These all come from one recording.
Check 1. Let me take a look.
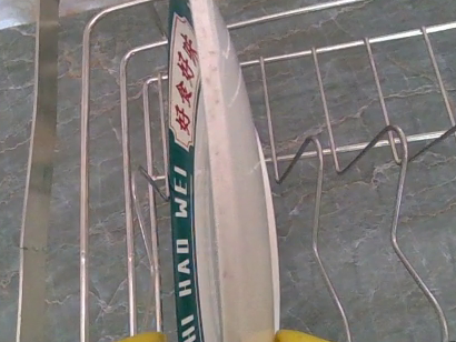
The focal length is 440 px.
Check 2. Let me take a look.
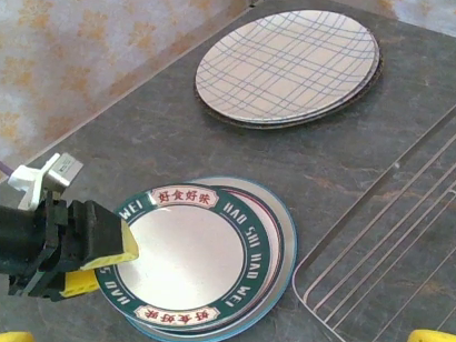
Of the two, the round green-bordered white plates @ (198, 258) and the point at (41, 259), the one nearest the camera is the point at (41, 259).
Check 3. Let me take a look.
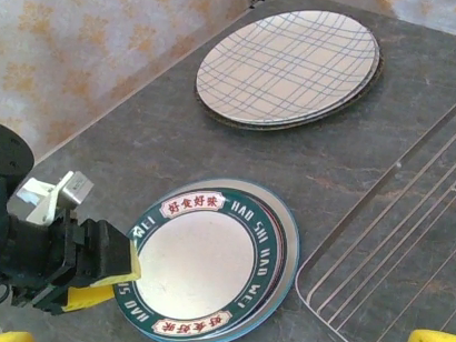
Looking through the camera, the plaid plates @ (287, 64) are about 24.9 inches away.
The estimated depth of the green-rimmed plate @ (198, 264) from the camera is 18.4 inches.
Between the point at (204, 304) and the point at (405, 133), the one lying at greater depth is the point at (405, 133).
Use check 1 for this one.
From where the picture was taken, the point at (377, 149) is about 9.8 inches away.
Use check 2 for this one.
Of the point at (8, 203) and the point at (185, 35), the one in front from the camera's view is the point at (8, 203).
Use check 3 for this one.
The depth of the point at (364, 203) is 18.4 inches.
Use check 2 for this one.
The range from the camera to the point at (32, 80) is 27.7 inches.
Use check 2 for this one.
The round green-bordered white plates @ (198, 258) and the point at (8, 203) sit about 13.5 inches from each other.
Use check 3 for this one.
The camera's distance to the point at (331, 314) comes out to 16.0 inches.
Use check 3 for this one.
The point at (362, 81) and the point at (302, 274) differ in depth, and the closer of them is the point at (302, 274).
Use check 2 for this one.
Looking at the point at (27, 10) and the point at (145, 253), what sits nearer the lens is the point at (145, 253).
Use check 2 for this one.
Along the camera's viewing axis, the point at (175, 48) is 33.4 inches out.
